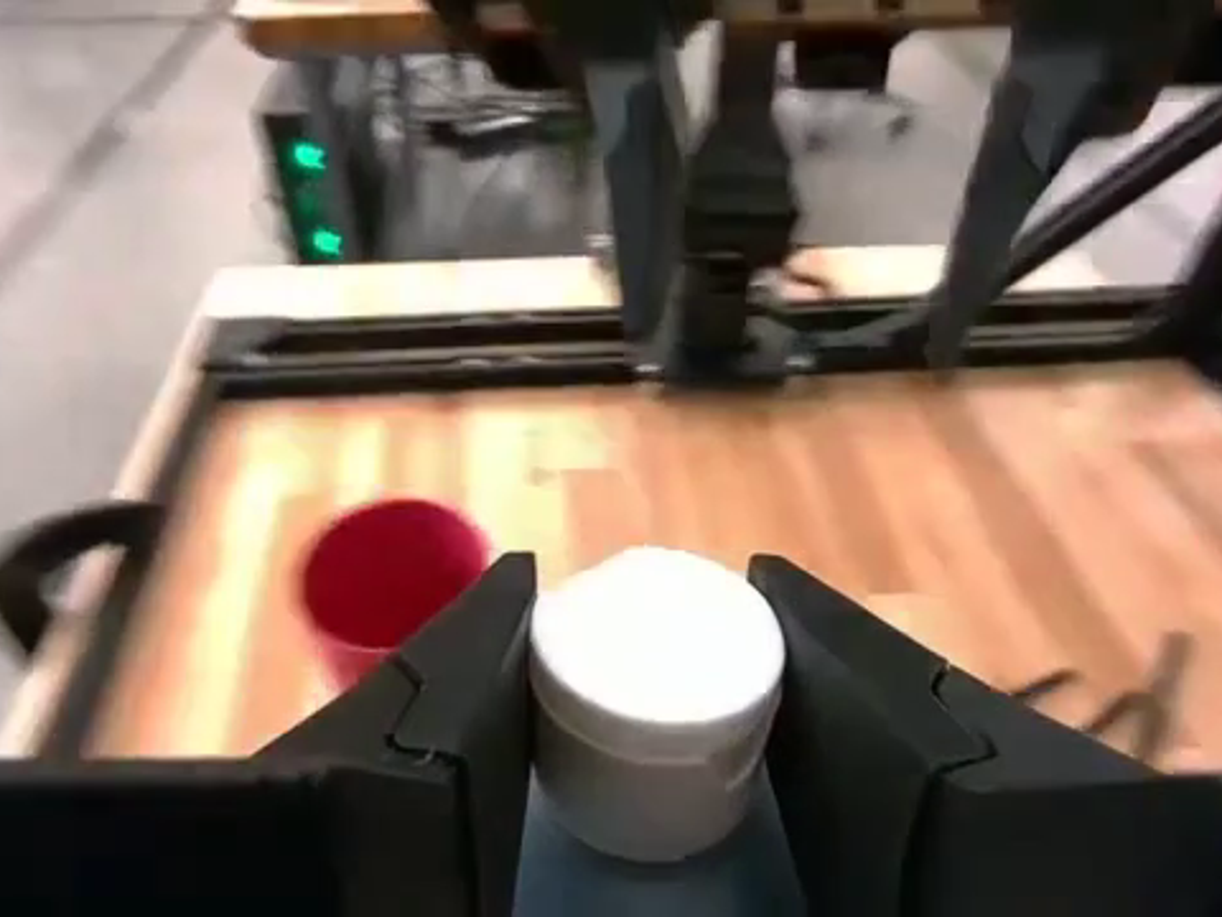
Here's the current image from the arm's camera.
Question: length the white jar @ (655, 638) please
Use cm. Just the number.
Answer: 3.4

Question: Tell me the distance from the viewpoint to the white jar @ (655, 638). Use cm. Just the number.
Answer: 8.6

Question: Please work out how wide the white jar @ (655, 638) is. Use cm. Just the number.
Answer: 2.4

Question: Report the depth value at the red cup @ (400, 551). Use cm. Just the number.
Answer: 35.4

Question: I need the actual distance from the white jar @ (655, 638) to the red cup @ (400, 551), not the on-screen one. Use cm. Just the number.
Answer: 28.0

